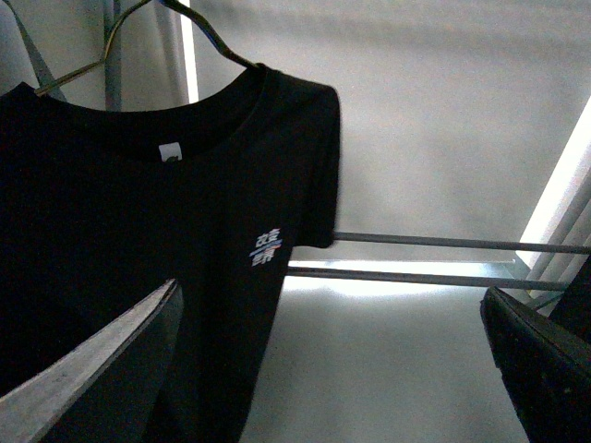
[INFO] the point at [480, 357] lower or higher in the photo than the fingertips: lower
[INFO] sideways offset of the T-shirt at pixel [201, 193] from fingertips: 8.7 centimeters to the left
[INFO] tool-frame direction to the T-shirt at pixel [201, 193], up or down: down
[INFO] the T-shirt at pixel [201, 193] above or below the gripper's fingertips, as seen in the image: above
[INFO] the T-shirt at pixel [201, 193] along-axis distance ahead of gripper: 19.8 centimeters
